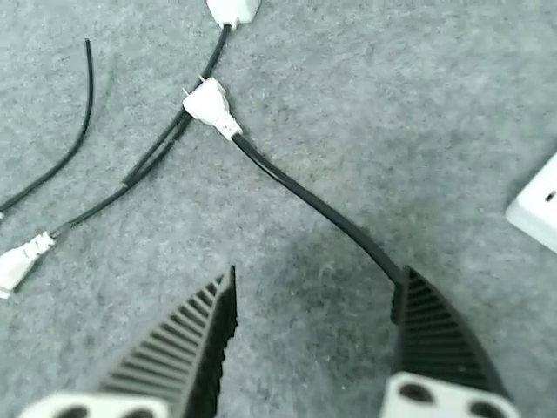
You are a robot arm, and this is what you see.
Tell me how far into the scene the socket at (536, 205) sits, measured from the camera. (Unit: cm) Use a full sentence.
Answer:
The socket at (536, 205) lies at roughly 13.8 centimetres from the camera.
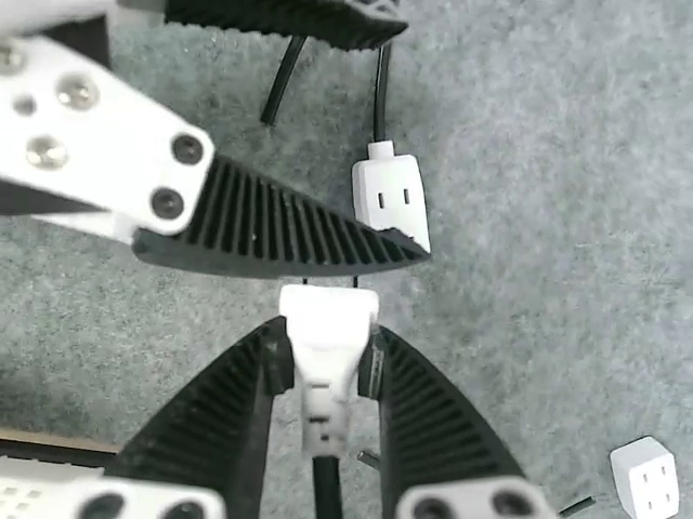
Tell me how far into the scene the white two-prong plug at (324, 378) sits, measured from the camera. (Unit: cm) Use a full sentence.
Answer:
The white two-prong plug at (324, 378) lies at roughly 12.4 centimetres from the camera.
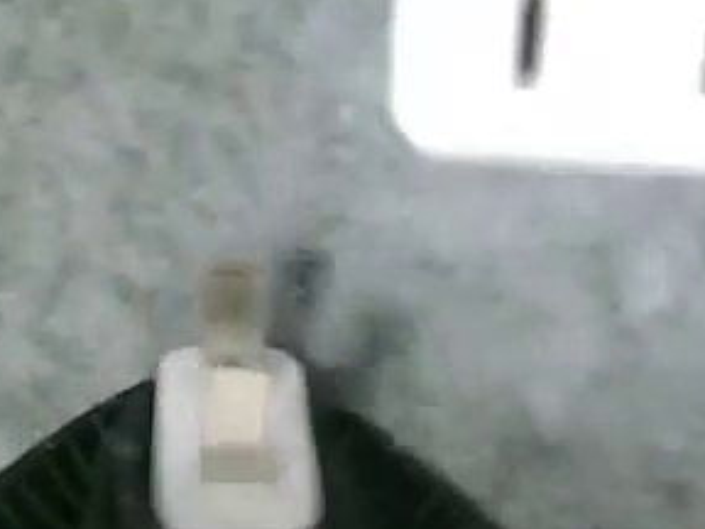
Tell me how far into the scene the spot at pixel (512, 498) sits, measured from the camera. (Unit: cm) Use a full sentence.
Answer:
The spot at pixel (512, 498) lies at roughly 12.6 centimetres from the camera.
